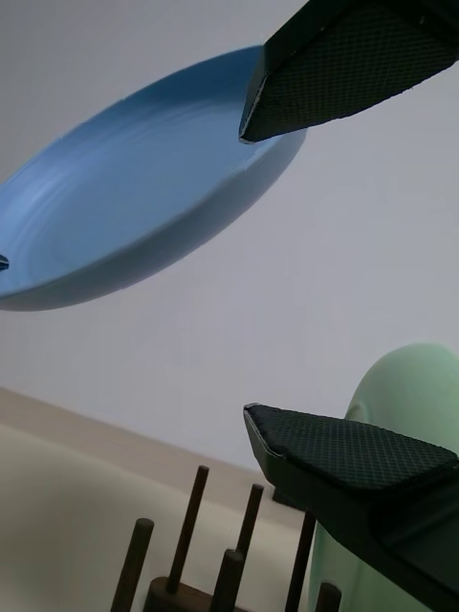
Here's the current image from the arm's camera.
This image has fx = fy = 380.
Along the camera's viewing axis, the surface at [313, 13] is 6.3 cm out.
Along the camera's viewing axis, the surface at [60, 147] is 25.2 cm out.
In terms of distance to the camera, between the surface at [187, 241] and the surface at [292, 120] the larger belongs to the surface at [187, 241].
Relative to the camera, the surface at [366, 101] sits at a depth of 8.1 cm.
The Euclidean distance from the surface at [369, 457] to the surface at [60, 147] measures 26.8 cm.
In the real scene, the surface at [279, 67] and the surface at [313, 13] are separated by 1.0 cm, point to point.
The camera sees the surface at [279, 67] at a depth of 7.1 cm.
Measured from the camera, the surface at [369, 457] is 6.8 cm away.
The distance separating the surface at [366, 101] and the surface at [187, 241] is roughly 5.8 cm.
